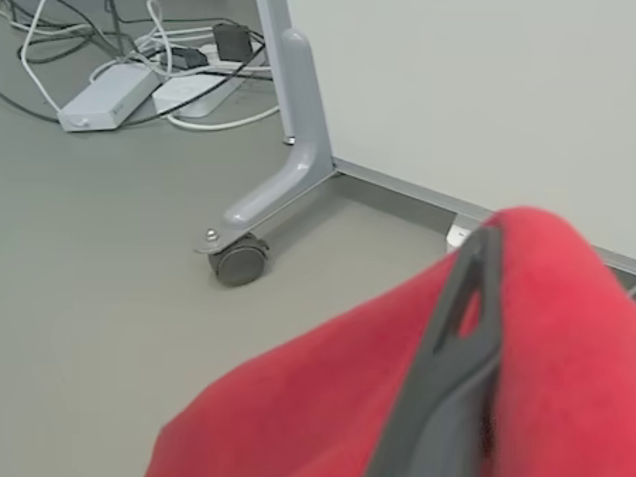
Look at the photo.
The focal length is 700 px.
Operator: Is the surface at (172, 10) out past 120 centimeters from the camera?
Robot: yes
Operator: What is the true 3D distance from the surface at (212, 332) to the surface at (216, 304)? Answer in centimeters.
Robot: 4.6 centimeters
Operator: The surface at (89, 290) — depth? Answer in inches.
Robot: 36.1 inches
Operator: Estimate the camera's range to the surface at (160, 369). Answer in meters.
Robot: 0.789 meters
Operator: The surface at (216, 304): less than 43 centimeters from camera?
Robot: no
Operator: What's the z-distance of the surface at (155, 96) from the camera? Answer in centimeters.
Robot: 127.5 centimeters
